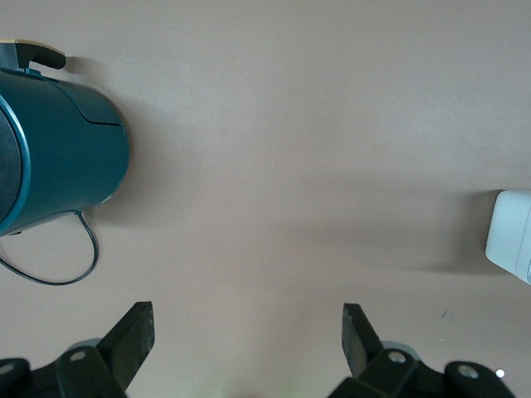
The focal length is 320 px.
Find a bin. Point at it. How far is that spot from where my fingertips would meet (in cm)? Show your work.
Where the fingertips would meet: at (247, 324), depth ≈ 16.4 cm
Bin: at (510, 236), depth ≈ 55.8 cm
Forward = object depth - fingertip depth = 55.8 - 16.4 = 39.4 cm
Right of the fingertips ≈ 43.5 cm
Down from the fingertips ≈ -0.2 cm
Distance = sqrt(forward^2 + right^2 + down^2) = sqrt(39.4^2 + 43.5^2 + (-0.2)^2) = 58.7 cm
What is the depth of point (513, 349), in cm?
66.2
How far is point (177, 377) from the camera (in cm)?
68.9
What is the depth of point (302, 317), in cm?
65.7
